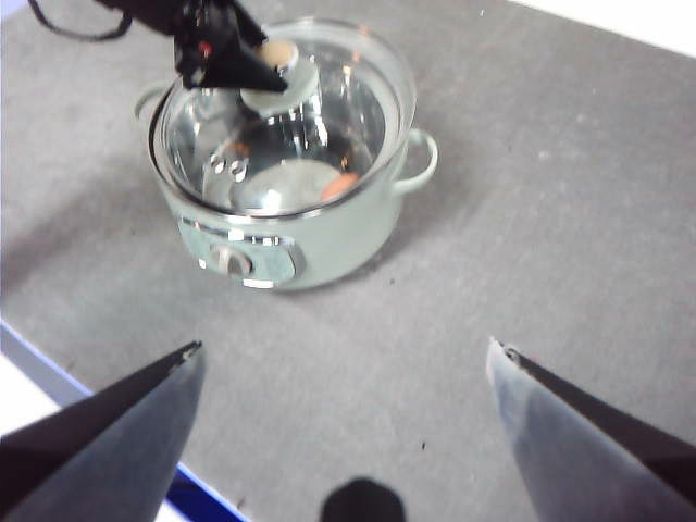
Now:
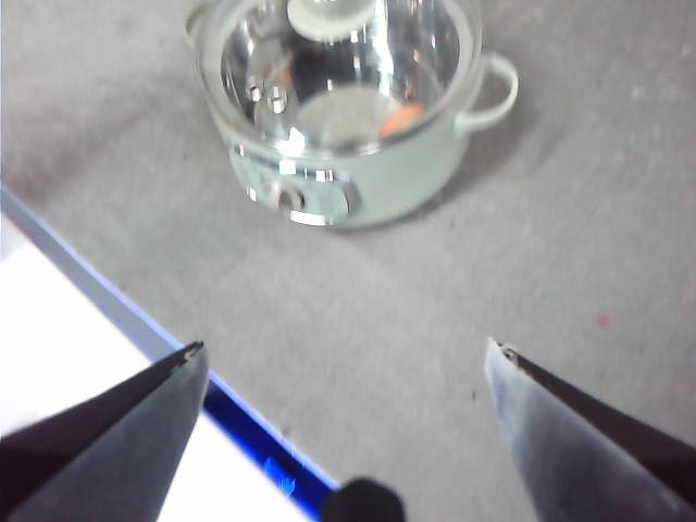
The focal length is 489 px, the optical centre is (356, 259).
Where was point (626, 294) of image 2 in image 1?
[552, 334]
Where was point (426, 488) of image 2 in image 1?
out of view
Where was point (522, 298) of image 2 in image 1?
[460, 345]
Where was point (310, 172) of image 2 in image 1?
[257, 238]
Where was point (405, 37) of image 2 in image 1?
[337, 115]
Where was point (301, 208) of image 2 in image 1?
[250, 272]
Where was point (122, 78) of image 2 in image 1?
[68, 162]
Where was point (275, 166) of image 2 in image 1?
[224, 235]
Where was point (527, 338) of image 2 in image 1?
[468, 383]
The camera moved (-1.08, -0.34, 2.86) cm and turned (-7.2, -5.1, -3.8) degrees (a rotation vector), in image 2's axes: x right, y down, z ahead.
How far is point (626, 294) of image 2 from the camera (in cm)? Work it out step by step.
Match in image 1: (552, 334)
Lens distortion: small
Corrected for the turn = (552, 334) rotated by (7.2, 5.1, 3.8) degrees = (598, 288)
Shift in x = 598 − 626 = -28 px
Pixels from centre = 598 − 356 = 242 px
Depth = (focal length × move right − pixels from centre × move ahead) ÷ shift = (489 × (-1.08) − 242 × 2.86) ÷ (-28) = (-528.12 − 692.12) ÷ (-28) = -1220.24 ÷ (-28) = 43.6 cm
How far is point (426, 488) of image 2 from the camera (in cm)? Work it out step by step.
Match in image 1: out of view, so can't triangulate
Depth ≈ 39.1 cm
